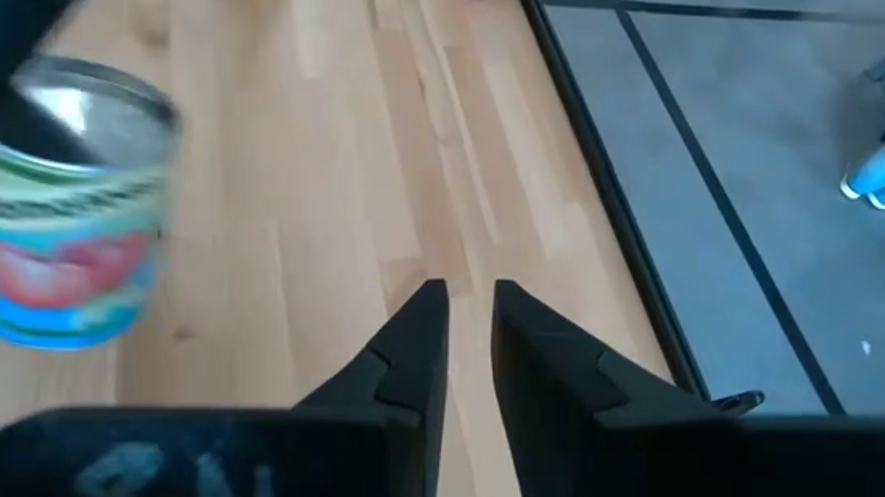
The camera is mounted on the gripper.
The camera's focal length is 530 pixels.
Straight-line range from the fingertips to the can seen at (66, 217): 0.15 m.
